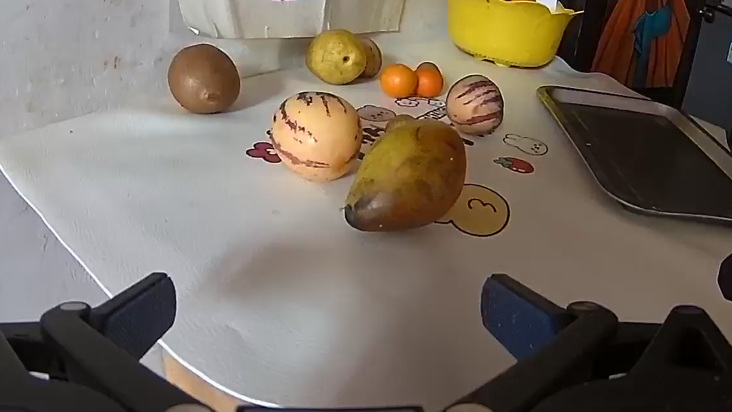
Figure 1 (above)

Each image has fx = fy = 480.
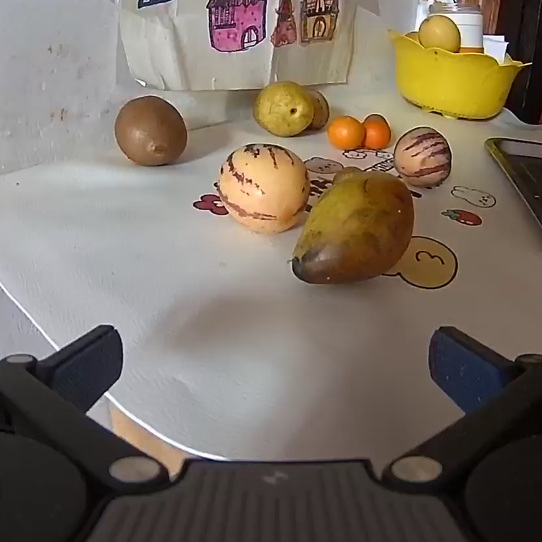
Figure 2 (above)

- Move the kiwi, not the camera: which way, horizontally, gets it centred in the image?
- right
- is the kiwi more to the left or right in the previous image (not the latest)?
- left
